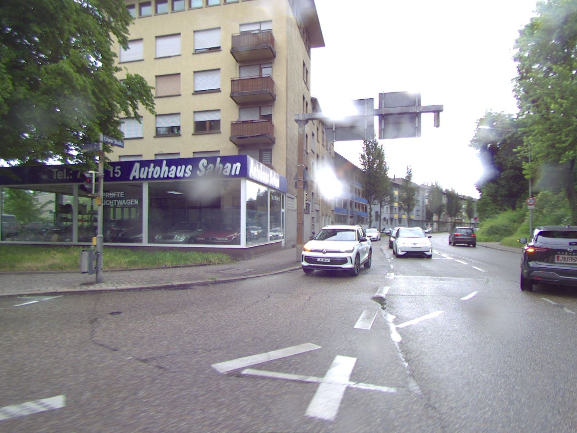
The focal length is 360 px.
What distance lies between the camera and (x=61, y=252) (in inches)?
429

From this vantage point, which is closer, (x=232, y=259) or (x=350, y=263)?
(x=350, y=263)

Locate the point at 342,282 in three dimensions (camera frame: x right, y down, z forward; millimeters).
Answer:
(1742, 2045, 11556)

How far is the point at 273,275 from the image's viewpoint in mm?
10670

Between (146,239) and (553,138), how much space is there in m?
26.2

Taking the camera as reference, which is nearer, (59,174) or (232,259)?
(232,259)

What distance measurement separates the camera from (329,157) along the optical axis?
148 feet

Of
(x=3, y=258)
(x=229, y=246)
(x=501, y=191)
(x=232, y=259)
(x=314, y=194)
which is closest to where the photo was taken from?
(x=3, y=258)

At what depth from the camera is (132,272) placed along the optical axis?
9751mm

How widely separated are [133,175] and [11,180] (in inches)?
308

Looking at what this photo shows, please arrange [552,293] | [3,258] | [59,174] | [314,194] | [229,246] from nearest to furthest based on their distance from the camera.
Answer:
[552,293] < [3,258] < [229,246] < [59,174] < [314,194]

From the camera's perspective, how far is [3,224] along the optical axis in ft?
67.2

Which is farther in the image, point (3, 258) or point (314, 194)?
point (314, 194)

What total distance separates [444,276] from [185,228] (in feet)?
37.6

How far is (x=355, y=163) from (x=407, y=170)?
29640 millimetres

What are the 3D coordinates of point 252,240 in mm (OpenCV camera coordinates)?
(-1723, 1098, 16905)

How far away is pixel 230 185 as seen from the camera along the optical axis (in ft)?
66.7

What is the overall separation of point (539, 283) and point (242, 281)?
10642 millimetres

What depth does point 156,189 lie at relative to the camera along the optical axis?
23.2 metres

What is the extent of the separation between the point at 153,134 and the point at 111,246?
13.6 meters

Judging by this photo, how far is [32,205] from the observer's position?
106 ft

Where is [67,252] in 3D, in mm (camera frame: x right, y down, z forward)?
(-6992, 1092, 11006)

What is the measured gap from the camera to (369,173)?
54.4 meters
